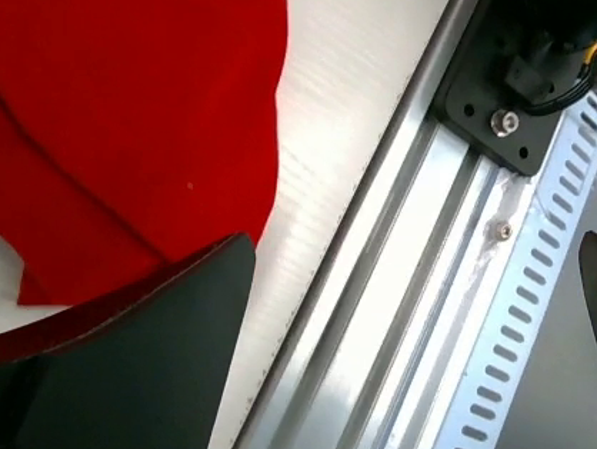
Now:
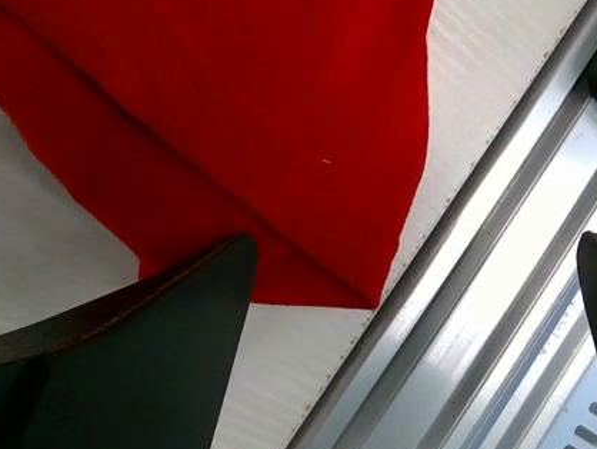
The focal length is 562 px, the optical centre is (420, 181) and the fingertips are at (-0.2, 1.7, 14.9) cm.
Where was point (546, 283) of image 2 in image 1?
[430, 273]
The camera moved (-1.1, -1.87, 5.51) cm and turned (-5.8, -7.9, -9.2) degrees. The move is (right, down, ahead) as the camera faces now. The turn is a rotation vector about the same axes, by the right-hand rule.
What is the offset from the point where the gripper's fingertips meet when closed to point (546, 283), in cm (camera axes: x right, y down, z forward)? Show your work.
In image 1: (430, 273)
Lens distortion: small
Without the rotation = (430, 273) rotated by (5.8, 7.9, 9.2) degrees = (497, 223)
Shift in y = 223 - 283 = -60 px
Pixels from centre = 223 - 181 = 42 px
Depth = (focal length * move down - pixels from centre * move ahead) / shift = (562 * (-1.87) - 42 * 5.51) / (-60) = (-1050.94 - 231.42) / (-60) = -1282.36 / (-60) = 21.4 cm
Right of the camera = (x - centre x) * depth / focal length = (546 - 420) * 21.4 / 562 = 4.8 cm
Down from the camera = (y - centre y) * depth / focal length = (283 - 181) * 21.4 / 562 = 3.9 cm
From the fingertips = (right, down, depth) - fingertips = (4.8, 3.9, 21.4) - (-0.2, 1.7, 14.9) = (5.0, 2.2, 6.5) cm
If I closed now, would that point be between the fingertips? no
